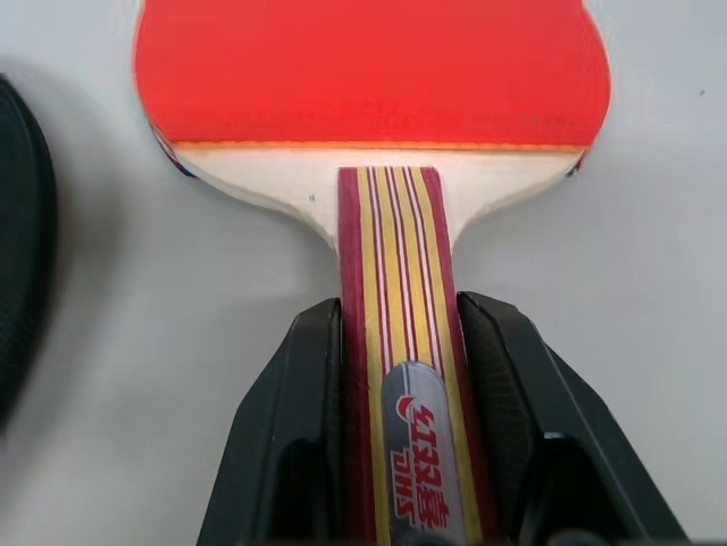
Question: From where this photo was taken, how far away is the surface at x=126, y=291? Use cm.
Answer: Around 10.9 centimetres

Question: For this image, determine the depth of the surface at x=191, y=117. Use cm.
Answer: Around 11.1 centimetres

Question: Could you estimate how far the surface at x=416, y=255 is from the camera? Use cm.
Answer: Around 9.3 centimetres

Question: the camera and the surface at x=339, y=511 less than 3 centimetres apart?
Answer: No

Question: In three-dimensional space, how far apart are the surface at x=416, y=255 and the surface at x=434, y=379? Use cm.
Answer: Around 2.7 centimetres

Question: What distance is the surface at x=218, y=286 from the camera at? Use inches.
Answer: Around 4.5 inches

